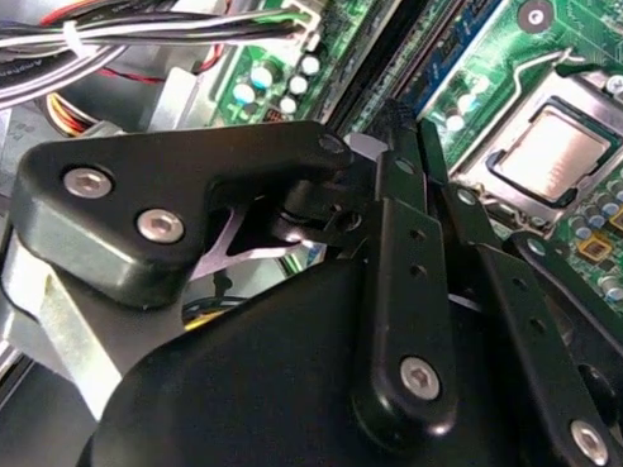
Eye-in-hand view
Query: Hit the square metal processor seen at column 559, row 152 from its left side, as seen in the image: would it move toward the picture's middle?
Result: no
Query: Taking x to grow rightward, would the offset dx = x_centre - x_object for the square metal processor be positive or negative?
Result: negative
